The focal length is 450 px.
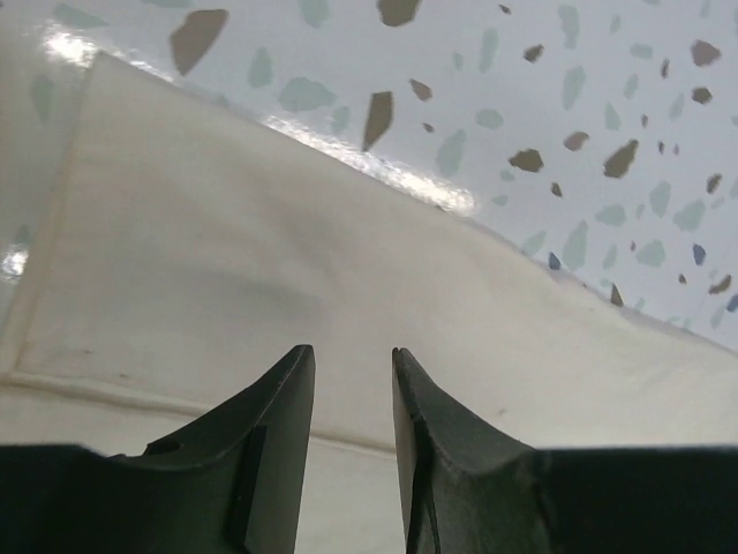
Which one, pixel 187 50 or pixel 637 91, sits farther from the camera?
pixel 637 91

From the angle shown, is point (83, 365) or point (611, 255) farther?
point (611, 255)

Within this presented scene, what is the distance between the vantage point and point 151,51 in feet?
0.515

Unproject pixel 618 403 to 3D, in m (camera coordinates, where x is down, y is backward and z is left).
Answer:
(0.077, -0.282, -0.153)

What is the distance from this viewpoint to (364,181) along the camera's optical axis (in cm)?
19.4

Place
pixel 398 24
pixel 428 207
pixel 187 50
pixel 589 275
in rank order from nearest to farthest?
pixel 187 50 < pixel 398 24 < pixel 428 207 < pixel 589 275

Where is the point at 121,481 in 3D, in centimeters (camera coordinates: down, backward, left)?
(1.8, -4.0, 2.3)

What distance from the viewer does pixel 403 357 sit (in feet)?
0.421

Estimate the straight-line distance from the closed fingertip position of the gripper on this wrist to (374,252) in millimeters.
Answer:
68

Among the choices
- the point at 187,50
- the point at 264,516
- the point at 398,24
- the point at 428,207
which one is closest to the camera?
the point at 264,516

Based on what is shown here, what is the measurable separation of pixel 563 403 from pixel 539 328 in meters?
0.056

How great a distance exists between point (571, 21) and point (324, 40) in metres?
0.117

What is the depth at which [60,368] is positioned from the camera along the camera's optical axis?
17.5 cm

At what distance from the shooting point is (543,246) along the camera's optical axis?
23.4 cm

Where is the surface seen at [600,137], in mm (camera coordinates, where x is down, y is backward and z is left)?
(-73, -227, -114)

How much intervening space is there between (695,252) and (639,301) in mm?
48

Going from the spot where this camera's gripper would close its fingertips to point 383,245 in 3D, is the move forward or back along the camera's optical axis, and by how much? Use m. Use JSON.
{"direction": "forward", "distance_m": 0.056}

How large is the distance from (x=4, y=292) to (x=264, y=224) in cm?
9.7

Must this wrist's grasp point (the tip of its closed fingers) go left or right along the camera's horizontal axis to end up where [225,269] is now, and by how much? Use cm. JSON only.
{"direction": "left", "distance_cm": 5.4}

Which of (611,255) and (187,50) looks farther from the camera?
(611,255)

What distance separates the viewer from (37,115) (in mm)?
152

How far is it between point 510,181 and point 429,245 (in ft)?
0.167

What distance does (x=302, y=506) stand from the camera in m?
0.229

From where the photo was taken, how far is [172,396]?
19.2cm

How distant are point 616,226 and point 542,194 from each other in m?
0.055

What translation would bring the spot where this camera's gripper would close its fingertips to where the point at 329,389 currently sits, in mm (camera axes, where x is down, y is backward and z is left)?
(28, -67, 15)

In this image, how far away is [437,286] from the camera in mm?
219
